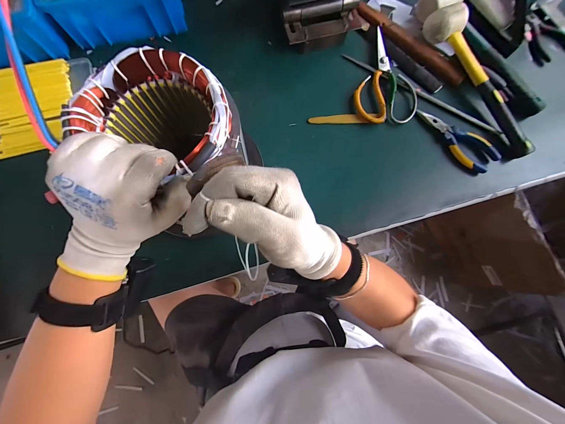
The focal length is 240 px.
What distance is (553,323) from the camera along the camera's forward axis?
1177mm

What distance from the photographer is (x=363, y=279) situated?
25.3 cm

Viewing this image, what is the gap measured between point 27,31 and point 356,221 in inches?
22.72

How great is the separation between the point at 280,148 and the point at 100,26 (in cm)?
34.6

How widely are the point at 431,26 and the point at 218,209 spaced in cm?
51.7

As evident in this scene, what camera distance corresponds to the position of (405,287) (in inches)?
11.94

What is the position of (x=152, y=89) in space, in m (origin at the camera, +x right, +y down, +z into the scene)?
(-0.141, -0.133, 0.264)

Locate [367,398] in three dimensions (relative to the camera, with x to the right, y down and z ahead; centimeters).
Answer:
(7.4, 16.1, 21.1)

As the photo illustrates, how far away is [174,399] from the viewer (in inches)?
40.25

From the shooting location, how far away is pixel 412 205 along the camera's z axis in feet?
1.34

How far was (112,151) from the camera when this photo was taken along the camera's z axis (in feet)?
0.67

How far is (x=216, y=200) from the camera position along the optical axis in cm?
15.4

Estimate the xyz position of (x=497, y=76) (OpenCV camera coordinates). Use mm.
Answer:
(385, -243, 435)

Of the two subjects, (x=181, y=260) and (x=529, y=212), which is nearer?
(x=181, y=260)

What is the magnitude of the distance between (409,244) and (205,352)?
1.04 metres

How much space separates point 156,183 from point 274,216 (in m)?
0.11

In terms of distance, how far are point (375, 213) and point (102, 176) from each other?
362mm

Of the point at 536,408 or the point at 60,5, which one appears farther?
the point at 60,5

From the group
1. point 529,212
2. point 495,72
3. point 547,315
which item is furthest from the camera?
point 547,315

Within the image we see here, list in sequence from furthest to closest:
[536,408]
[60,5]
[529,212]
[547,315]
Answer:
1. [547,315]
2. [529,212]
3. [60,5]
4. [536,408]

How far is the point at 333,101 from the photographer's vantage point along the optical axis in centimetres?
42.5

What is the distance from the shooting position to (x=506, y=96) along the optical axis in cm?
43.2

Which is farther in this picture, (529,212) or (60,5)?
(529,212)
